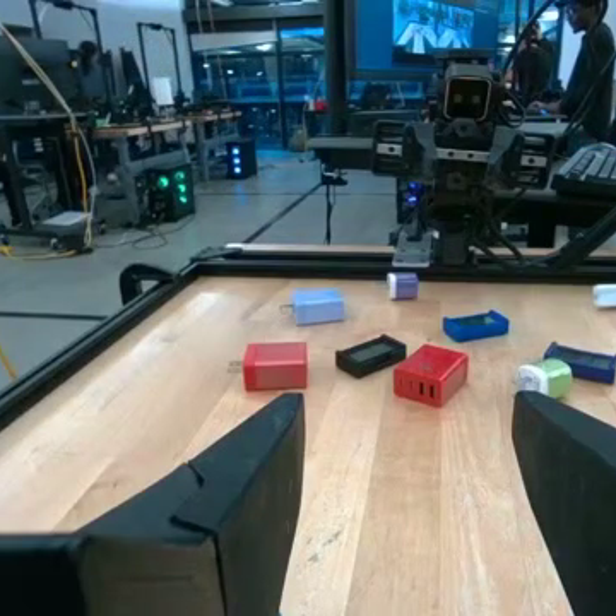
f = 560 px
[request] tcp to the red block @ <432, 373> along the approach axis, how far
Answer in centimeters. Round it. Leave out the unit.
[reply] 32
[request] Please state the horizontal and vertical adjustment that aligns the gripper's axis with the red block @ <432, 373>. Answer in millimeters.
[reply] right by 52 and down by 149
